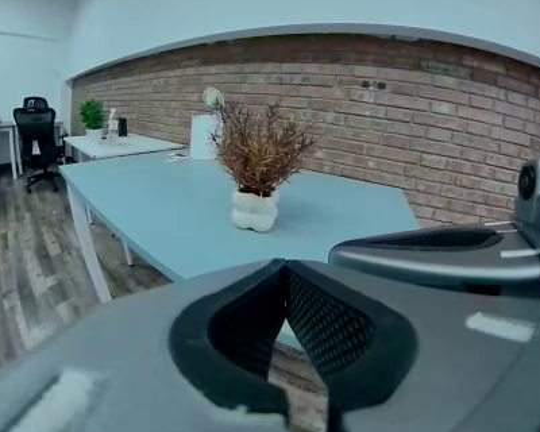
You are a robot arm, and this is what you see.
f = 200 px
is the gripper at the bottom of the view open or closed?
it's closed, with the tips of its two black fingers touching.
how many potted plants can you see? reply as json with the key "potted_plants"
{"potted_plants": 2}
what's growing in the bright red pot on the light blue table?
the pot is actually white, not red, and it has a spiky brown plant in it.
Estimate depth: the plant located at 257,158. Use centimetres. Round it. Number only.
34
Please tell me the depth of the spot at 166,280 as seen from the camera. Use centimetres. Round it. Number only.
130
